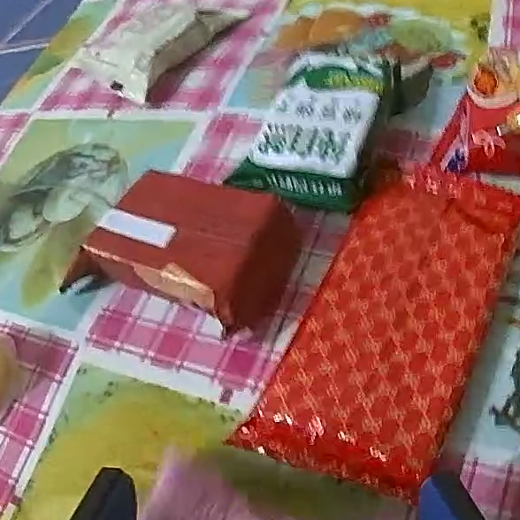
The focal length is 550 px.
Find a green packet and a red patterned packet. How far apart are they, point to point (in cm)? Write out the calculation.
Green packet: pixel (314, 134), depth ≈ 18.5 cm
Red patterned packet: pixel (386, 329), depth ≈ 15.9 cm
Offset in the image plane ≈ 7.2 cm
Depth offset = 18.5 − 15.9 = 2.6 cm
Distance = √(offset in the image plane² + depth offset²) = √(7.2² + 2.6²) = 7.7 cm
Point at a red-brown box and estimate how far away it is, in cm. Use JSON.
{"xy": [192, 249], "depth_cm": 17.2}
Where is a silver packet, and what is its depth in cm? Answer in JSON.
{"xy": [156, 50], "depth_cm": 24.5}
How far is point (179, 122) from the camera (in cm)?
24.4
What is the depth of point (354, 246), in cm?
17.8
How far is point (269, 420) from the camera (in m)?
0.154
